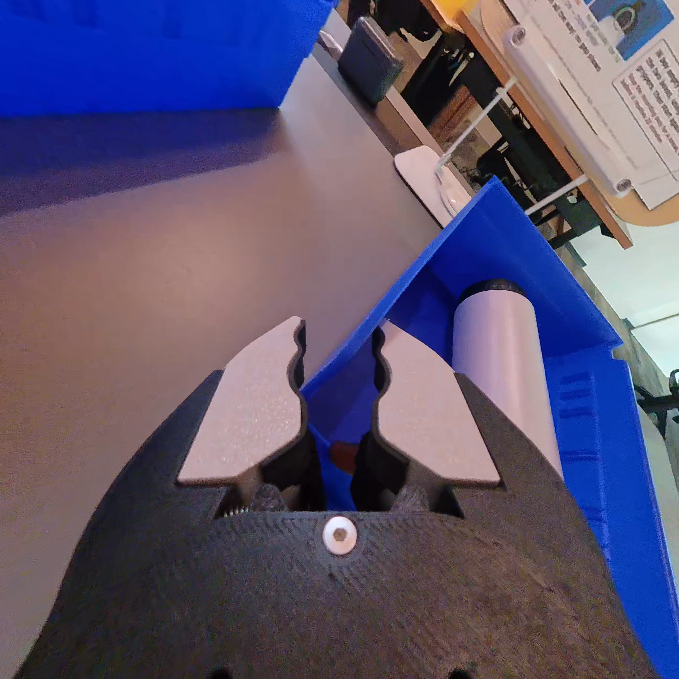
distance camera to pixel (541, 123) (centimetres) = 118.5
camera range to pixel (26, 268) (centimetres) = 13.6
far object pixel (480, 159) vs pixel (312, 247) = pixel (480, 159)
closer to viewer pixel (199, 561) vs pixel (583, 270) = pixel (199, 561)
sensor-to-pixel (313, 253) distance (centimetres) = 24.4
